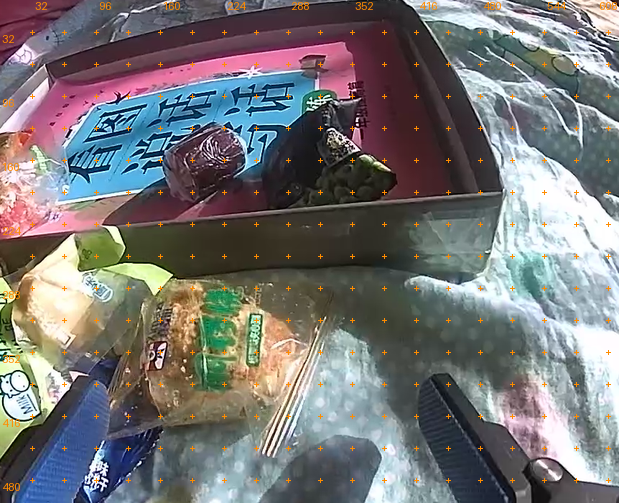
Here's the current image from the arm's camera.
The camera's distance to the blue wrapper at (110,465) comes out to eleven centimetres.
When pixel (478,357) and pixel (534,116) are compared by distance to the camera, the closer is pixel (478,357).
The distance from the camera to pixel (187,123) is twenty-four centimetres.
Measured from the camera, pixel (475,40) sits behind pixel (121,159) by four centimetres.
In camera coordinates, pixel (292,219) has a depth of fourteen centimetres.
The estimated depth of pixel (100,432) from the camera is ten centimetres.
